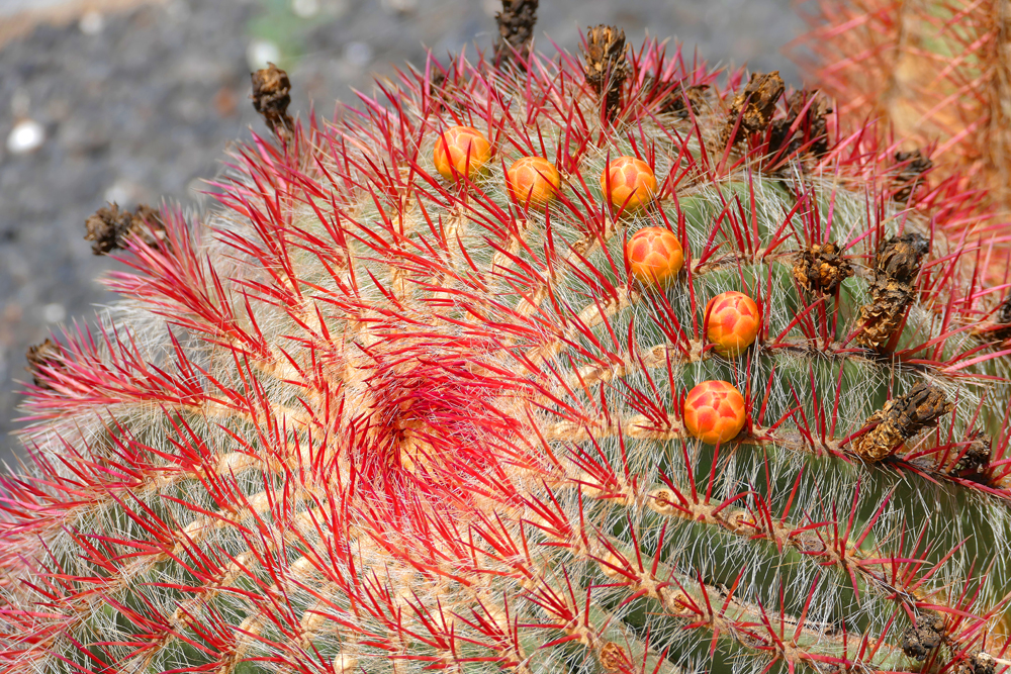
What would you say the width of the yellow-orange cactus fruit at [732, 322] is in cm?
1.8
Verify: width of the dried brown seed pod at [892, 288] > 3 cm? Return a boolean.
False
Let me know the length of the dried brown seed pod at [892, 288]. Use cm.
4.2
